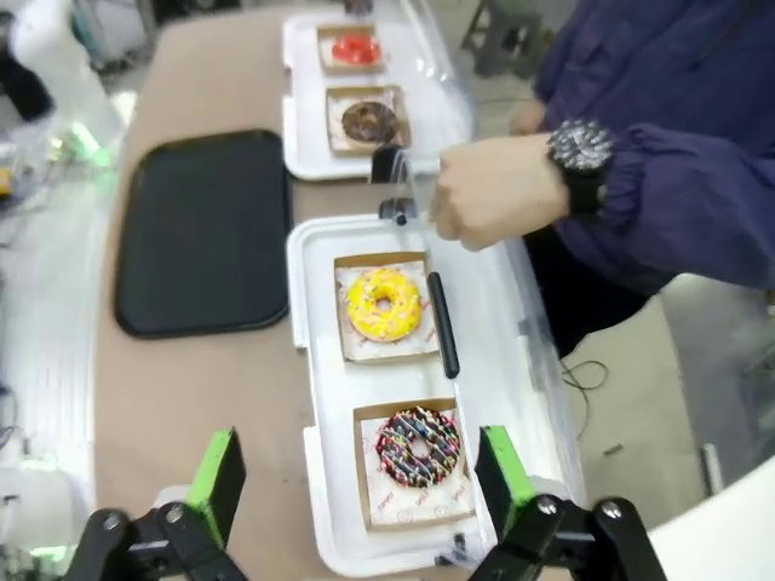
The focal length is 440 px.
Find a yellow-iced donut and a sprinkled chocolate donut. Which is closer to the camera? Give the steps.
Yellow-iced donut: pixel (385, 323), depth ≈ 52.3 cm
Sprinkled chocolate donut: pixel (413, 424), depth ≈ 47.5 cm
Depths: 47.5 < 52.3
Closer to the camera: sprinkled chocolate donut
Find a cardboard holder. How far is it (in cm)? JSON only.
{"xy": [440, 404], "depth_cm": 49.9}
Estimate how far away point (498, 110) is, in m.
1.936
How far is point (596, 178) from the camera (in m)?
0.299
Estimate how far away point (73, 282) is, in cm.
65.1
